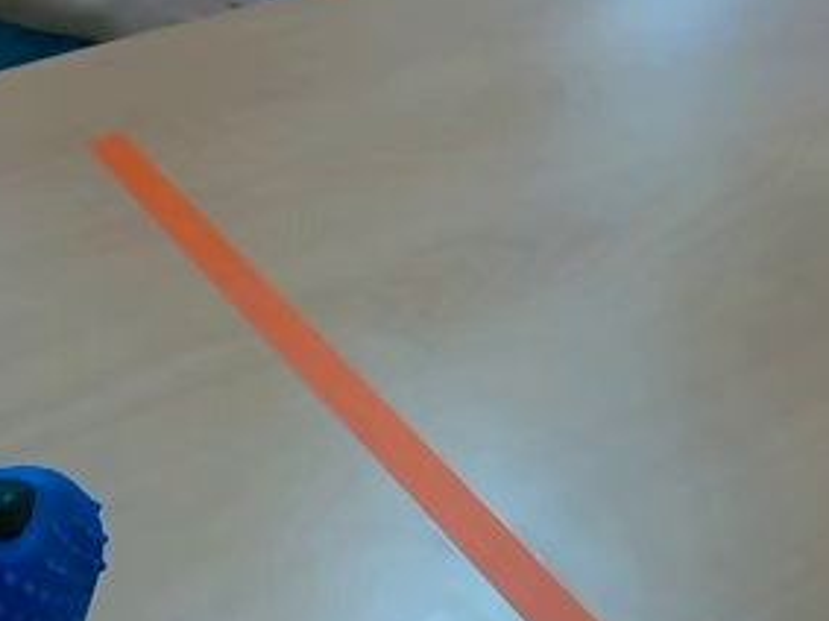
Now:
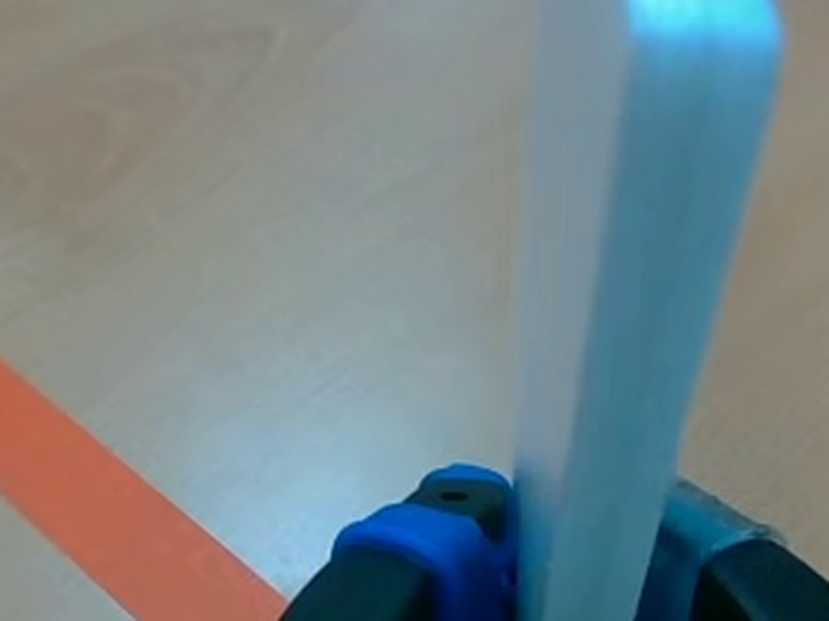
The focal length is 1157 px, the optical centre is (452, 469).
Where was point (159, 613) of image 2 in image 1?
[453, 531]
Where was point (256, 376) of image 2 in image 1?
[510, 432]
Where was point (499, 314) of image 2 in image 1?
[640, 422]
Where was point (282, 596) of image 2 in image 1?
[511, 534]
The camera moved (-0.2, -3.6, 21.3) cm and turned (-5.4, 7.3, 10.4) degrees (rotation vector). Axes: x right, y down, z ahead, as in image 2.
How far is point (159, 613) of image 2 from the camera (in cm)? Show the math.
Match in image 1: (453, 531)
Lens distortion: small
Without the rotation = (453, 531) rotated by (5.4, -7.3, -10.4) degrees = (307, 435)
Disparity in y = 435 - 613 = -178 px
Pixels from centre = 435 - 469 = -34 px
Depth = (focal length * move down - pixels from centre * move ahead) / disparity = (1157 * (-3.6) - (-34) * 21.3) / (-178) = (-4165.2 - (-724.2)) / (-178) = -3441 / (-178) = 19.3 cm
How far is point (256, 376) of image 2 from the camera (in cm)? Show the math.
Match in image 1: (510, 432)
Lens distortion: small
Without the rotation = (510, 432) rotated by (5.4, -7.3, -10.4) degrees = (345, 326)
Disparity in x = 345 - 256 = 89 px
Pixels from centre = 345 - 452 = -107 px
Depth = (focal length * move right - pixels from centre * move ahead) / disparity = (1157 * (-0.2) - (-107) * 21.3) / 89 = (-231.4 - (-2279.1)) / 89 = 2047.7 / 89 = 23.0 cm
